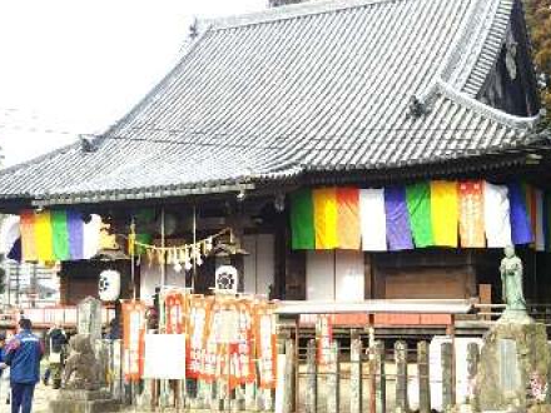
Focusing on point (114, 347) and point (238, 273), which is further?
point (238, 273)

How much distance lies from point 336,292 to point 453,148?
4820 millimetres

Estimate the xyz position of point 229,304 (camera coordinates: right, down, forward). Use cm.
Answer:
(-78, 168, 1432)

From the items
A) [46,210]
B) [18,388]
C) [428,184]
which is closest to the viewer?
[18,388]

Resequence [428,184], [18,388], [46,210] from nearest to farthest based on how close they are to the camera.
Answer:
[18,388]
[428,184]
[46,210]

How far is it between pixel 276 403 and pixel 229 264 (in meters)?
8.78

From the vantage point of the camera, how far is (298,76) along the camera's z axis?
84.6ft

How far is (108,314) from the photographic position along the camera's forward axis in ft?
75.9

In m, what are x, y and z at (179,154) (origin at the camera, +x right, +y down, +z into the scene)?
(-2.65, -1.44, 23.42)

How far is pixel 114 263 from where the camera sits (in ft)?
78.4

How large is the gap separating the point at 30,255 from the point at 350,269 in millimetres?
9412

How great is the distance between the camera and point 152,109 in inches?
1070

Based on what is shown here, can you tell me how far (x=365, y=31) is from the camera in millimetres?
26788

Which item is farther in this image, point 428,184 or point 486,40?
point 486,40

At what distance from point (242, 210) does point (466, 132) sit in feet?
18.4

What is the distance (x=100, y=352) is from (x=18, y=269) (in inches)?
1569

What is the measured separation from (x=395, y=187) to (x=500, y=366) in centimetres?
945

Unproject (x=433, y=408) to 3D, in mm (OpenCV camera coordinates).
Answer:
(2461, 3141, 12969)

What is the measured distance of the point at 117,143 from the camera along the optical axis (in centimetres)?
2598

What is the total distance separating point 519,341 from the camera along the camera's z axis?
10.5m

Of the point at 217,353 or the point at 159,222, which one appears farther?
the point at 159,222

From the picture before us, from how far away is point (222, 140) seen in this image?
23.5 meters

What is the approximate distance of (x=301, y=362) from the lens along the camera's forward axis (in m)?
14.6
